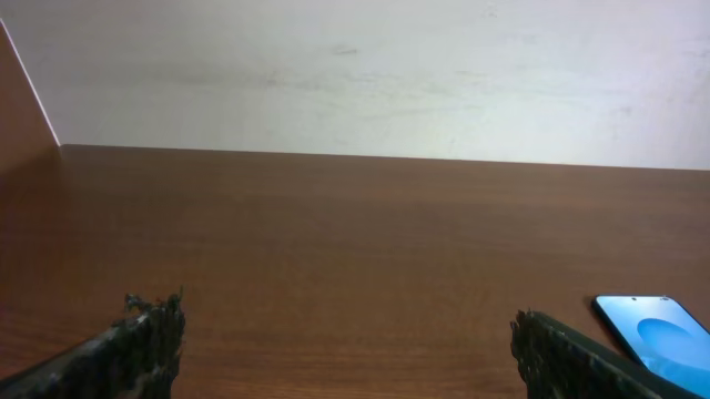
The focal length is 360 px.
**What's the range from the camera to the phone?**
Depth: 296 mm.

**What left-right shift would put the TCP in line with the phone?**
Roughly 256 mm to the right.

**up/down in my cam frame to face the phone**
Needs to go down.

